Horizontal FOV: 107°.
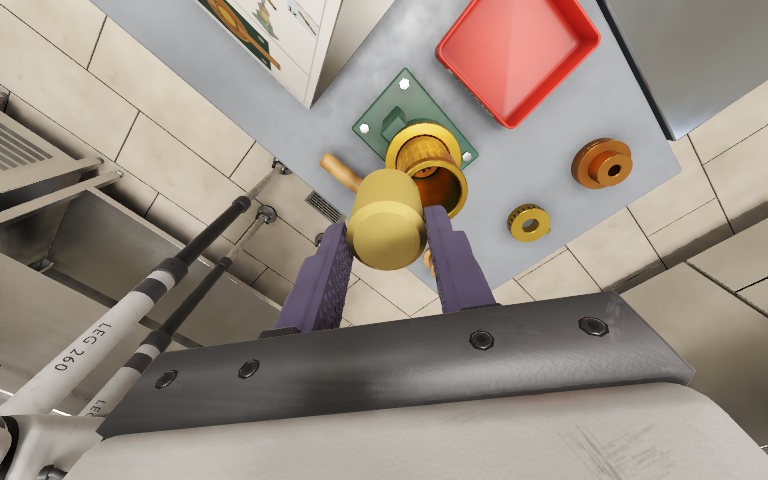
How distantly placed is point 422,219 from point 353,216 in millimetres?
33

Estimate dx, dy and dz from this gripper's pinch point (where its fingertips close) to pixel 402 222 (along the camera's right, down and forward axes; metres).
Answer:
(0.007, -0.003, -0.017)

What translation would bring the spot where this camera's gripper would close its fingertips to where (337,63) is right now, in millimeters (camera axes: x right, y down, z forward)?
(-58, -210, 195)

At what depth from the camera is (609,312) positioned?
56 millimetres

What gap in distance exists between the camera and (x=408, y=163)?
0.233 metres

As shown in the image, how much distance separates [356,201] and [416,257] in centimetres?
4.4

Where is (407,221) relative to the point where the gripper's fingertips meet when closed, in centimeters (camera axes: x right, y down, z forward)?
(0.9, -0.4, -1.8)

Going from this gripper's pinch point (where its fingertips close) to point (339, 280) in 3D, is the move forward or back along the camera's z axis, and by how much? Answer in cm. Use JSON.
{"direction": "back", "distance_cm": 2.9}

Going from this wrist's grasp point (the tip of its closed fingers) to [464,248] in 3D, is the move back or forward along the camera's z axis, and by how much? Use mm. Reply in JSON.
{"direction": "back", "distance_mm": 47}

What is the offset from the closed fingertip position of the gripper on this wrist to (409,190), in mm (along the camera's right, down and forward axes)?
(12, -22, 3)

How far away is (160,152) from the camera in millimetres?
1299

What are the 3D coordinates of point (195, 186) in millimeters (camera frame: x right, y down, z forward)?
(-910, -258, 1380)

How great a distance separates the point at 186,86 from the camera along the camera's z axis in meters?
1.158

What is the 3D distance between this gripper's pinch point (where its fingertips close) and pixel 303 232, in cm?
140.8

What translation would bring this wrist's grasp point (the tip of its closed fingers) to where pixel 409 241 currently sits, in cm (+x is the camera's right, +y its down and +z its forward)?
(1.1, 0.6, -1.2)

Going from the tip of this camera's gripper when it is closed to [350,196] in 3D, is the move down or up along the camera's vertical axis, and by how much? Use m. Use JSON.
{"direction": "up", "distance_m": 0.062}

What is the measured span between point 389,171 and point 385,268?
60mm

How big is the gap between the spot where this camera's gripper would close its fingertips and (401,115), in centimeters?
19.9

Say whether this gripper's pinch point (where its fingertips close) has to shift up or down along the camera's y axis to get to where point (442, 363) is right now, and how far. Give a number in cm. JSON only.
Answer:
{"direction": "down", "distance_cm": 2.8}

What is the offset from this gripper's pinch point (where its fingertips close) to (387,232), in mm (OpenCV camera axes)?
(0, 1, -14)
